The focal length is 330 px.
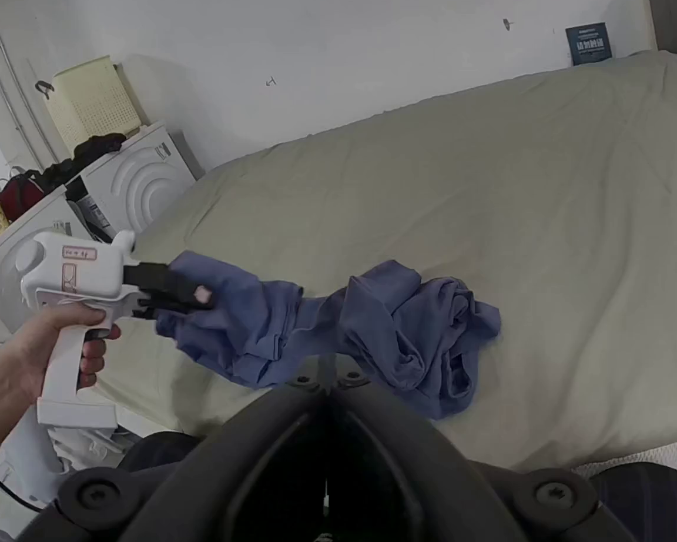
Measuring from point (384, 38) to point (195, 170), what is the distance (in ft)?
4.04

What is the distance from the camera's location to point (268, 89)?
126.2 cm

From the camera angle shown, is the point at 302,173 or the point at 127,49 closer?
the point at 302,173

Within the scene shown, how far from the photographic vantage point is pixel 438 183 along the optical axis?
57.2 cm

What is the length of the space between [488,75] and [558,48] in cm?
29.9

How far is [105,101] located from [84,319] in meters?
1.60

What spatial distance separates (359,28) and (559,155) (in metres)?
0.92

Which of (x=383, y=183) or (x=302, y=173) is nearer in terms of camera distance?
(x=383, y=183)

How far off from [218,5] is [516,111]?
1.24 meters

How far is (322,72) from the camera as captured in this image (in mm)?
1154

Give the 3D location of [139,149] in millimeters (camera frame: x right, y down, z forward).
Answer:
(-901, -520, 1255)

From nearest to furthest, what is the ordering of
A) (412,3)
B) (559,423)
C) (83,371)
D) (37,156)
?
(559,423)
(83,371)
(412,3)
(37,156)

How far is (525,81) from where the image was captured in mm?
817

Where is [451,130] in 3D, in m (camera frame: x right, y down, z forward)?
(0.281, -0.335, 0.733)

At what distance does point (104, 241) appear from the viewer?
1.16 m

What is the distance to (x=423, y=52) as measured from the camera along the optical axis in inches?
39.46

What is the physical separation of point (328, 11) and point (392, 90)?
1.302ft

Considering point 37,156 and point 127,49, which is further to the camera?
point 37,156

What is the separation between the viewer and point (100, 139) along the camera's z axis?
112.7cm

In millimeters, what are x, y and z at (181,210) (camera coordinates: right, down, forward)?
(-576, -207, 1117)

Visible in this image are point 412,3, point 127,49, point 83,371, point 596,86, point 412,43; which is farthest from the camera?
point 127,49

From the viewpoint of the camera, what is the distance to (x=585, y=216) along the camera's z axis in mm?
363

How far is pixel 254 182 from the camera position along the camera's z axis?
1019 millimetres
